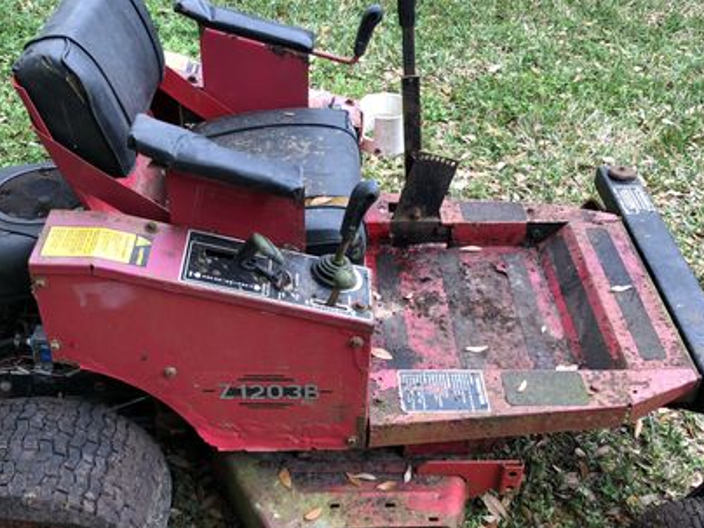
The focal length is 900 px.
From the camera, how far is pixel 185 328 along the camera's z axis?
2338mm

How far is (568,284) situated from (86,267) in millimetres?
1759

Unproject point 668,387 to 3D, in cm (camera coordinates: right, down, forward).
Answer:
(93, 36, 267)

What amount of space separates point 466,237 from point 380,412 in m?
1.10

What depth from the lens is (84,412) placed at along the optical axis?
249 cm

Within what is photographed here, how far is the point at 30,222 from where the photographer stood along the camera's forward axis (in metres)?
2.54

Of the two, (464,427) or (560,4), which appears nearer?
(464,427)

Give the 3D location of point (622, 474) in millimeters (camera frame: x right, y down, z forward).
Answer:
(973, 758, 3242)

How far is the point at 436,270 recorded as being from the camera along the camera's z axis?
3356 millimetres

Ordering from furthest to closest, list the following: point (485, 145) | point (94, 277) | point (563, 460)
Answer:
point (485, 145) > point (563, 460) > point (94, 277)

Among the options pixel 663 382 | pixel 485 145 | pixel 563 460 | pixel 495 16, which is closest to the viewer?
pixel 663 382

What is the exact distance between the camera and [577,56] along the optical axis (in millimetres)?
5795

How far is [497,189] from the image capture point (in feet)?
15.2

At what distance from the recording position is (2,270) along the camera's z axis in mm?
2463

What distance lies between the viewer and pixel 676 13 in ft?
21.0

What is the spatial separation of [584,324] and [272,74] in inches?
56.6

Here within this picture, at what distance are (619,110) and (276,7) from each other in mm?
2250

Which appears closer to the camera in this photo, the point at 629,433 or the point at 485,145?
the point at 629,433

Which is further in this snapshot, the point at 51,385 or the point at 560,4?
the point at 560,4

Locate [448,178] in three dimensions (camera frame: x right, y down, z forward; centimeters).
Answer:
(34, -30, 326)

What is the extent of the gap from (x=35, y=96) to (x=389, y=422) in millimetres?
1289

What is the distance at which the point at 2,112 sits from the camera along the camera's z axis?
4.68 m

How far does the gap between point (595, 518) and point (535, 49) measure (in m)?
3.51
